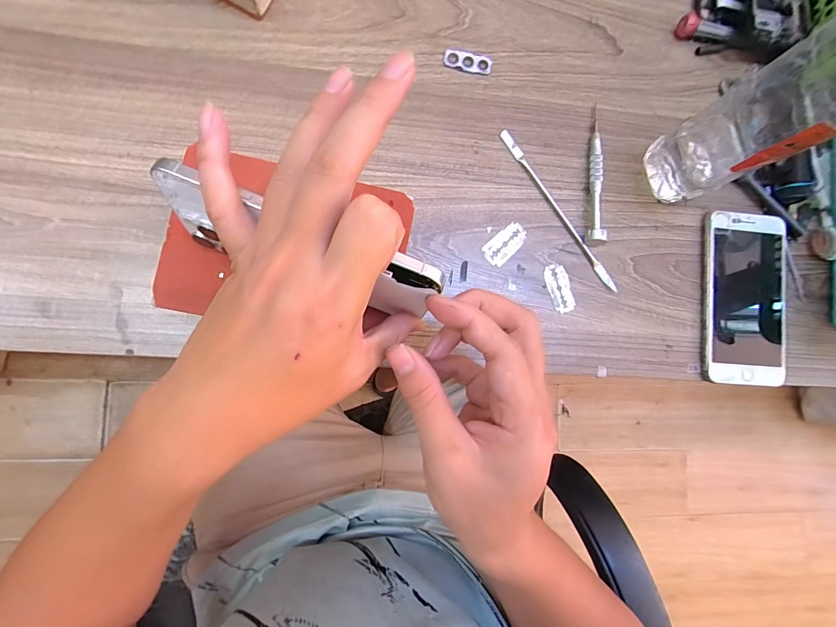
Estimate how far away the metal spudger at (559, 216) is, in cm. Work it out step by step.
Opposite edges: (501, 130), (615, 293)
Real size ≈ 17.4 cm
Apparent size = √((615 − 501)² + (293 − 130)²) = 199 px
Focal length ≈ 380 px
Depth = focal length × real size ÷ apparent size = 380 × 17.4 ÷ 199 = 33.2 cm
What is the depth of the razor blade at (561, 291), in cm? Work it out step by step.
Opposite edges: (552, 264), (565, 313)
Real size ≈ 4.5 cm
Apparent size = √((565 − 552)² + (313 − 264)²) = 51 px
Depth = focal length × real size ÷ apparent size = 380 × 4.5 ÷ 51 = 33.5 cm
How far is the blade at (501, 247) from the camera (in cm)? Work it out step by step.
Opposite edges: (486, 260), (522, 227)
Real size ≈ 4.2 cm
Apparent size = √((522 − 486)² + (260 − 227)²) = 49 px
Depth = focal length × real size ÷ apparent size = 380 × 4.2 ÷ 49 = 32.6 cm
